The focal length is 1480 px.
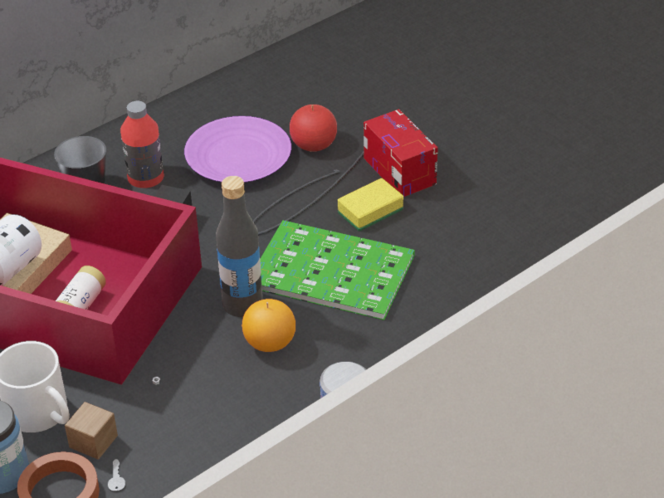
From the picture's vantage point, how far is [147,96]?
8.899ft

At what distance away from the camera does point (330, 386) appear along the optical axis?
190.1 centimetres

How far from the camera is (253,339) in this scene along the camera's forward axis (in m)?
2.083

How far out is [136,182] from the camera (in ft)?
7.845

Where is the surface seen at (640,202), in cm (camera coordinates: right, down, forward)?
(40.0, -6.0, 191.7)

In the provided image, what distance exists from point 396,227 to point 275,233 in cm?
19.0

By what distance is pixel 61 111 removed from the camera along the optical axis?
2597 mm

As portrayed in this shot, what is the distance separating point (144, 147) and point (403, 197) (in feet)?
1.380

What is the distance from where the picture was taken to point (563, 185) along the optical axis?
238.0 cm

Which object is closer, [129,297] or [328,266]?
[129,297]

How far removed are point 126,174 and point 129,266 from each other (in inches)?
8.96

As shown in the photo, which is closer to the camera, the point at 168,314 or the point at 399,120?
the point at 168,314

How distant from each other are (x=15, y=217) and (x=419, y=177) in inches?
24.99

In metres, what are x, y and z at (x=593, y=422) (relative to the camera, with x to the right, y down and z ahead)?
(0.378, 0.252, 2.143)

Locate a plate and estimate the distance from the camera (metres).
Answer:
(237, 148), 2.461 metres

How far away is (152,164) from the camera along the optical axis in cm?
237.1

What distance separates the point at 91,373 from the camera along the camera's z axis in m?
2.086

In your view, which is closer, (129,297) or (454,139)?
(129,297)
